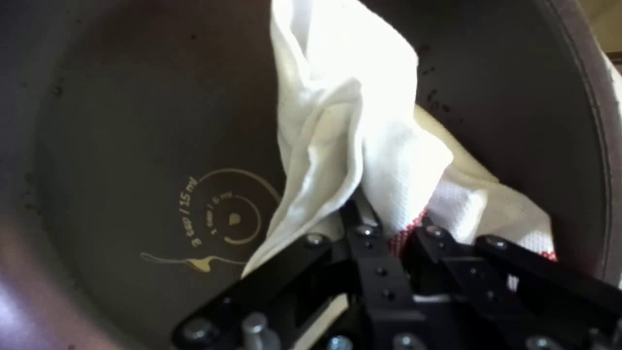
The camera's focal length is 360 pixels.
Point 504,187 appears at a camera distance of 6 inches.
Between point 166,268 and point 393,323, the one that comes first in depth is point 393,323.
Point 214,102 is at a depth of 7 inches.
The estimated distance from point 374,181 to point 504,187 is 2 inches.
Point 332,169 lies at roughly 6 inches from the camera.
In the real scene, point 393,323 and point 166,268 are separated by 7 inches, point to point.
